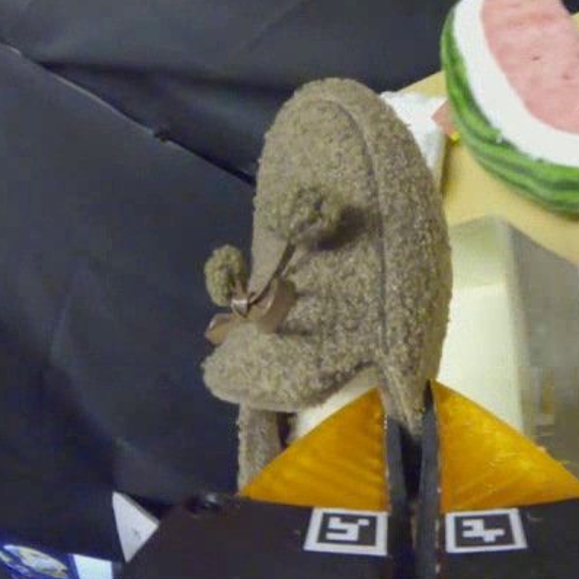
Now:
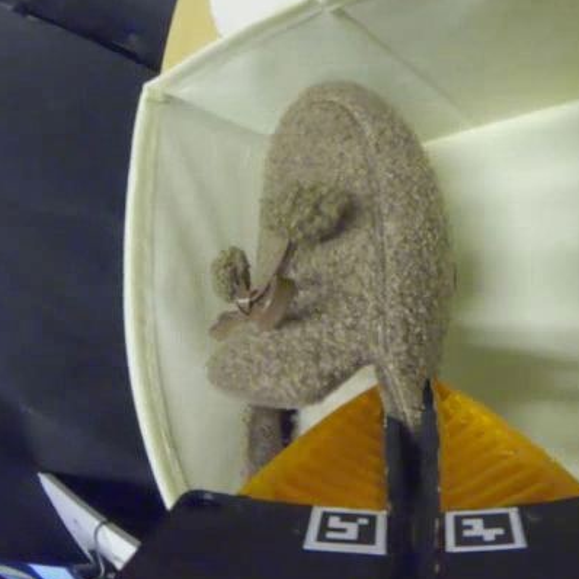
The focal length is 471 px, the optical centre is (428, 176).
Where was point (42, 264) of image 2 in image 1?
[165, 332]
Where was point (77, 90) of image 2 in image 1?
[207, 203]
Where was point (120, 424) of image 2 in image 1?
[203, 462]
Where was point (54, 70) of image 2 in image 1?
[187, 185]
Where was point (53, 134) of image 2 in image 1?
[185, 235]
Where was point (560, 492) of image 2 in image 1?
on the gripper
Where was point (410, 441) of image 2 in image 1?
on the gripper
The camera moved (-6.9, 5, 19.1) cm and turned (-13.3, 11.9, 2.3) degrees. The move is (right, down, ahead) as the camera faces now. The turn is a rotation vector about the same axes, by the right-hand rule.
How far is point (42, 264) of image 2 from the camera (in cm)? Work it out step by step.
Same point in image 1: (165, 332)
Lens distortion: too large to triangulate
Estimated depth ~ 53.3 cm
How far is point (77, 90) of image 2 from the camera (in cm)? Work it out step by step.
Same point in image 1: (207, 203)
Lens distortion: too large to triangulate
Estimated depth ~ 59.5 cm
